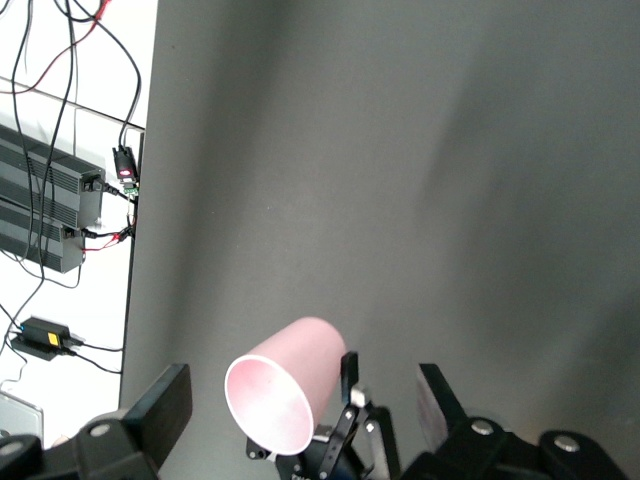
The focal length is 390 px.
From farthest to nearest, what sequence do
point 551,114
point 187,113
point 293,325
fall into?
point 187,113 → point 551,114 → point 293,325

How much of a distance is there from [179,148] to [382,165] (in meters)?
0.342

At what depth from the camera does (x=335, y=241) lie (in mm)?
658

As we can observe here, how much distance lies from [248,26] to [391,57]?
0.213m

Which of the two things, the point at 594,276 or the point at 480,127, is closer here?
the point at 480,127

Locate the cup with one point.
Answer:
(284, 386)

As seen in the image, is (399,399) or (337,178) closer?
(337,178)

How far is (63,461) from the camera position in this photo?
0.331 feet

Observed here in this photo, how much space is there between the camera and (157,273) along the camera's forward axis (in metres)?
0.766

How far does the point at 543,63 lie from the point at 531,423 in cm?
61.7

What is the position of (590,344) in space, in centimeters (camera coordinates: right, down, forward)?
(44.0, 16.9, 62.9)

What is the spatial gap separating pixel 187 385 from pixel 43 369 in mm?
1075

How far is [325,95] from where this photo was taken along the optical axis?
1.879 feet

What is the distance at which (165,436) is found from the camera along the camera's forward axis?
0.417ft

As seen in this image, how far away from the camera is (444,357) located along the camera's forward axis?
2.291 ft

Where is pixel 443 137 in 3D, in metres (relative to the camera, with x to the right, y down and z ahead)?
(0.175, -0.151, 0.560)

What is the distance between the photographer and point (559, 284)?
0.603m

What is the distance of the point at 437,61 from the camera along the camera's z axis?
0.524 meters
